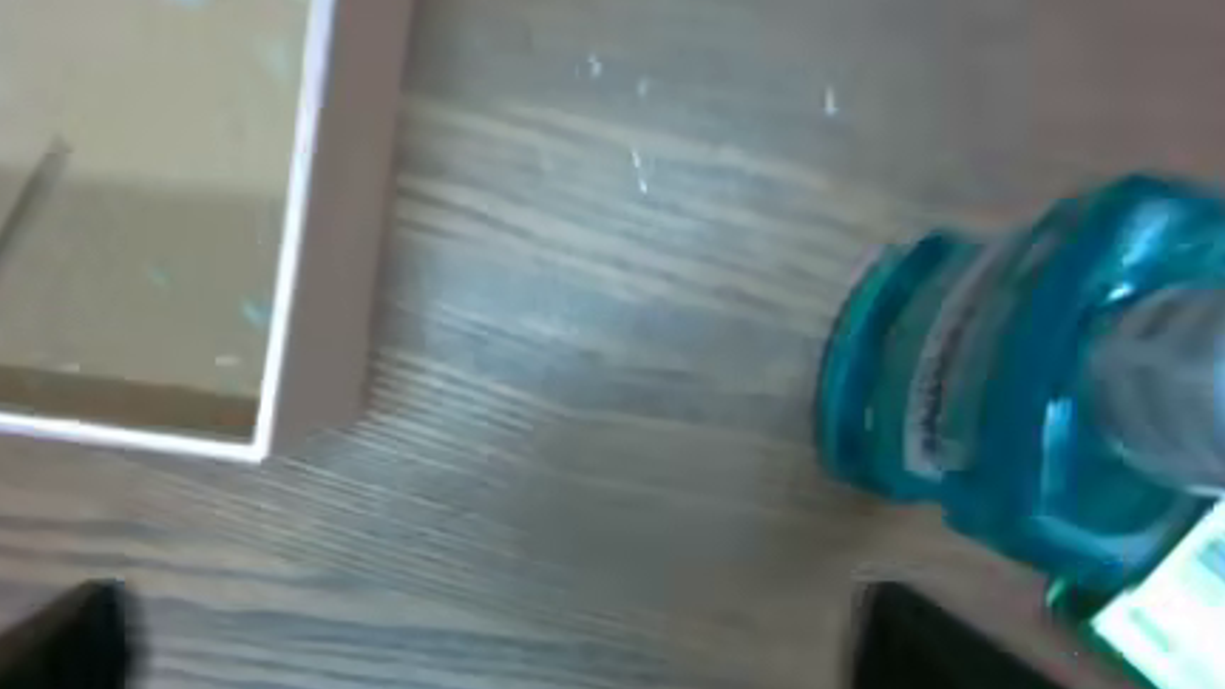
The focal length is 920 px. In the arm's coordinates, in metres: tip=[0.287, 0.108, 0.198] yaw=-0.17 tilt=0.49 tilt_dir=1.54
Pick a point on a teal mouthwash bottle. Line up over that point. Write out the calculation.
Teal mouthwash bottle: pixel (1059, 398)
Where the gripper would land: (529, 443)
Gap right in the image ≈ 0.094 m
Gap up in the image ≈ 0.021 m
Image right, in the arm's axes = (cos(yaw), sin(yaw)) = (cos(-0.17), sin(-0.17)) = (0.986, -0.169)
Image up, in the arm's axes = (-sin(yaw), cos(yaw)) = (0.169, 0.986)
Move = gap right × image right + gap up × image up = 0.094 × (0.986, -0.169) + 0.021 × (0.169, 0.986) = (0.096, 0.005) m
New position = tip + move = (0.287, 0.108) + (0.096, 0.005) = (0.383, 0.113) m
Length of the move = √(0.096² + 0.005²) = 0.096 m
Already lined up (within 0.02 m)? 0.096 ≥ 0.02, so no
